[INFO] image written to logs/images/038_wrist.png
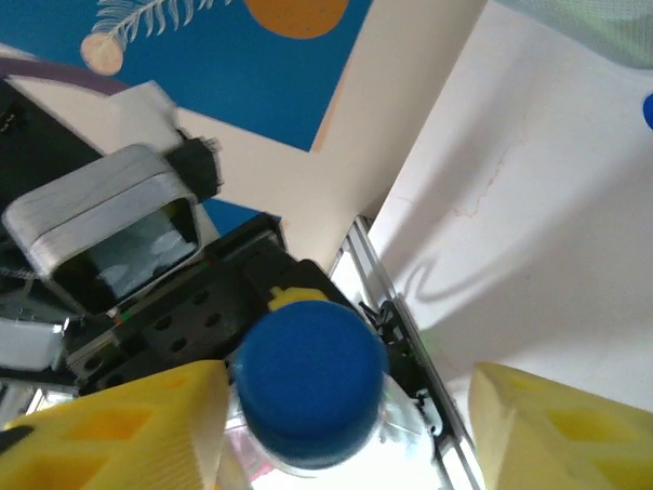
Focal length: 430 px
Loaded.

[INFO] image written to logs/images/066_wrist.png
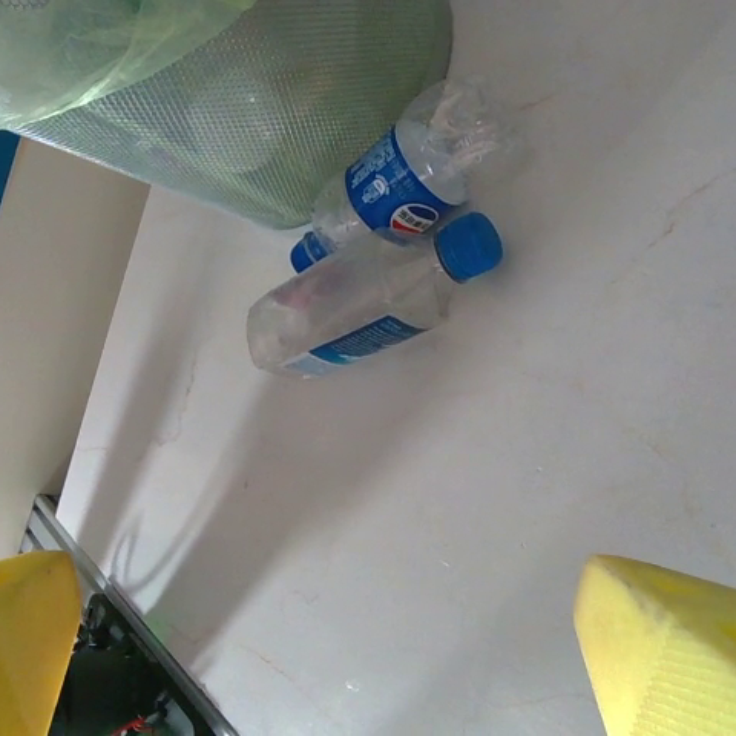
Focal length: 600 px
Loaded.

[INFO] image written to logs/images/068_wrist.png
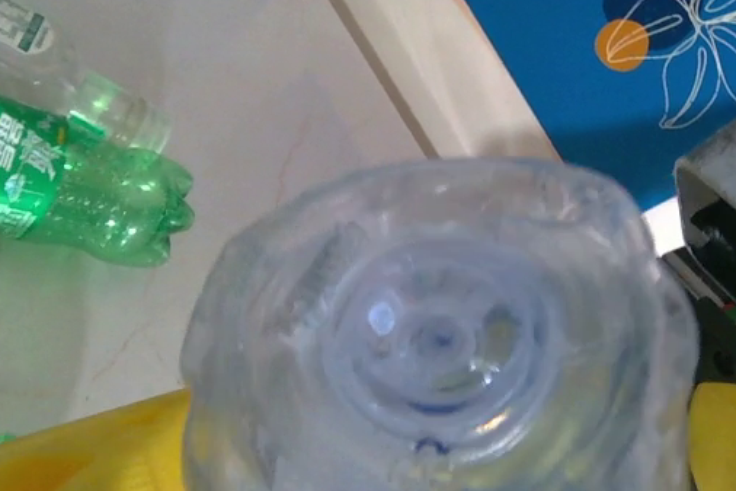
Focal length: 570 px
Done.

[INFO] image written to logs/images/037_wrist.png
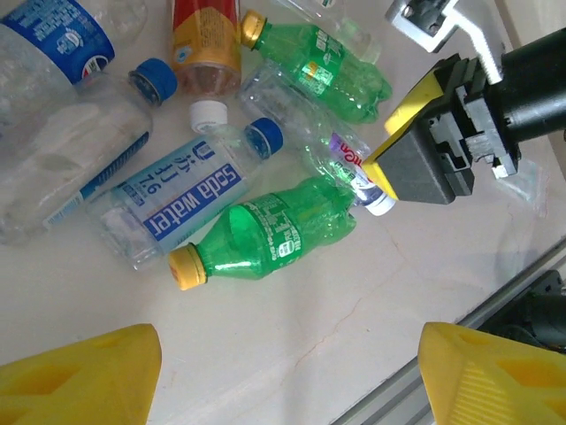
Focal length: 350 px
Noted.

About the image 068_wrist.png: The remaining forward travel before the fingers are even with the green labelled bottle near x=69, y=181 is 16.6cm.
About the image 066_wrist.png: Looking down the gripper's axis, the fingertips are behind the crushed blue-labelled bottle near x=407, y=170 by 25.9cm.
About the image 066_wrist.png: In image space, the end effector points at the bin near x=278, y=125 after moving up.
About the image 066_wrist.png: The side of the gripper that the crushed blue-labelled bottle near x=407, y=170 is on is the right.
